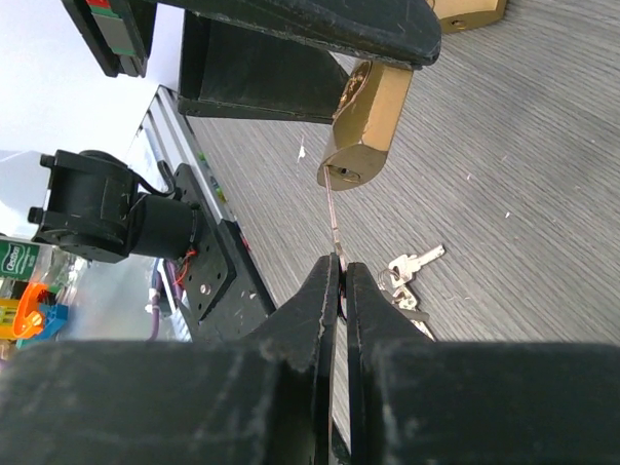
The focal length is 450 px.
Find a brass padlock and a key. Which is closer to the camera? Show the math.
Brass padlock: at (377, 85), depth: about 12.3 cm
Key: at (408, 264), depth: about 27.3 cm
Compare the depths: 12.3 < 27.3
Closer to the camera: brass padlock
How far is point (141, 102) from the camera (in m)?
0.677
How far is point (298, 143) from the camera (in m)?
0.386
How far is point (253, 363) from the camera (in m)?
0.036
